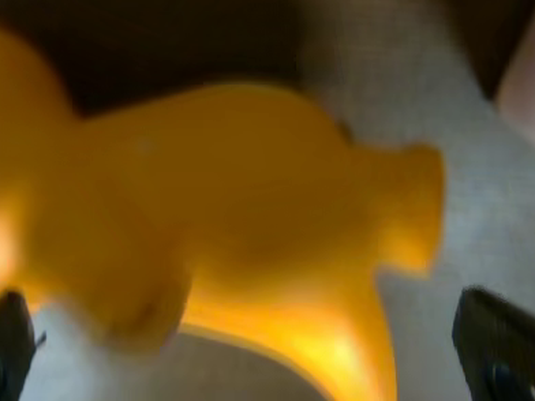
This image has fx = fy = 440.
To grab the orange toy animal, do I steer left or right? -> Left.
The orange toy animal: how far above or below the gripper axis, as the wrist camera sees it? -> 1.9 centimeters up.
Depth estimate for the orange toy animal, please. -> 9.8 centimeters.
